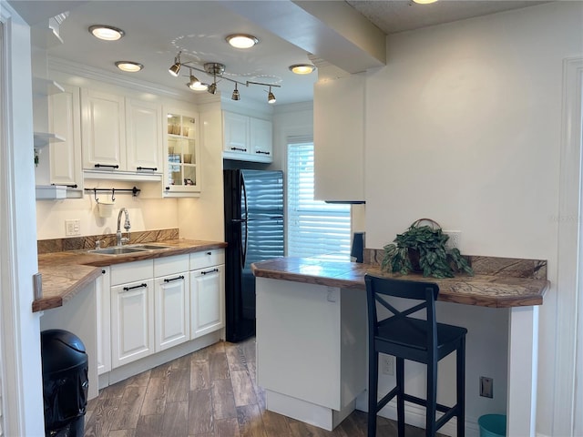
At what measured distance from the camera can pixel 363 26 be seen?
2.23 m

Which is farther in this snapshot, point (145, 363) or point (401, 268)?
point (145, 363)

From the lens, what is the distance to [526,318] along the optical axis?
5.93ft

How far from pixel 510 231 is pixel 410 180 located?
594mm

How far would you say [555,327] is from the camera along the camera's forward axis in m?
2.09

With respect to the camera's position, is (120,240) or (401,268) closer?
(401,268)

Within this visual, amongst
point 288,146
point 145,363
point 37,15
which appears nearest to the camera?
point 37,15

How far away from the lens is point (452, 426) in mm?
2363

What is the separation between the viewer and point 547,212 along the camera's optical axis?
6.87 feet

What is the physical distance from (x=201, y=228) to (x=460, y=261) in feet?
8.36

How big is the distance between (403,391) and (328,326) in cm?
52

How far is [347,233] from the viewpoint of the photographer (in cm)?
422

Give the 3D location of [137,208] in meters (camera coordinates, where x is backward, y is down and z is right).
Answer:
(-3.90, -0.09, -1.42)

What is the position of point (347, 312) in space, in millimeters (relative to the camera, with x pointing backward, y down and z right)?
(-2445, 544, 323)

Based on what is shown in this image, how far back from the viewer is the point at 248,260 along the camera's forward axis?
396 cm

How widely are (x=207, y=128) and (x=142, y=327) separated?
188 cm

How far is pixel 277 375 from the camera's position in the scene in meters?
2.62

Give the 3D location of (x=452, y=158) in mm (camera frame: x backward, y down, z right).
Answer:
(-2330, -328, 884)

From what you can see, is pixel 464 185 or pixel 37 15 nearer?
pixel 37 15

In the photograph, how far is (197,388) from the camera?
3041 millimetres

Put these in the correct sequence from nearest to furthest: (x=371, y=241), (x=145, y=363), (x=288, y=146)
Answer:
(x=371, y=241)
(x=145, y=363)
(x=288, y=146)

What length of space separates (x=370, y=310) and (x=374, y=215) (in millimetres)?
792

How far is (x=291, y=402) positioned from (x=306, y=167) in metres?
2.50
